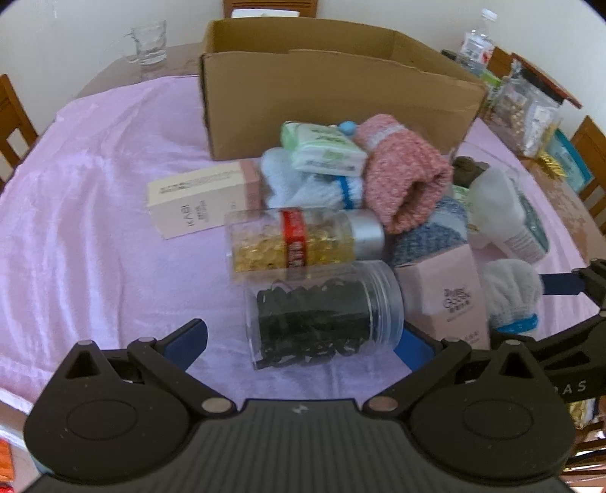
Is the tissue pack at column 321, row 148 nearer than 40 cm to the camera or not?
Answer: Yep
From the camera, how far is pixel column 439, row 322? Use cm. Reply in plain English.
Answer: Pixel column 439, row 322 is at a depth of 12.9 cm.
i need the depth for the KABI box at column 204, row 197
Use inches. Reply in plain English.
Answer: The range from the camera to the KABI box at column 204, row 197 is 7.0 in.
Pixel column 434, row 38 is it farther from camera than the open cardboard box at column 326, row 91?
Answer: Yep
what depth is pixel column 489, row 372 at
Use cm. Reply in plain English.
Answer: Looking through the camera, pixel column 489, row 372 is about 6.4 cm away.
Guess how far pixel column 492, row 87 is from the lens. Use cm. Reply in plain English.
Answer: The camera is separated from pixel column 492, row 87 by 42.6 cm.
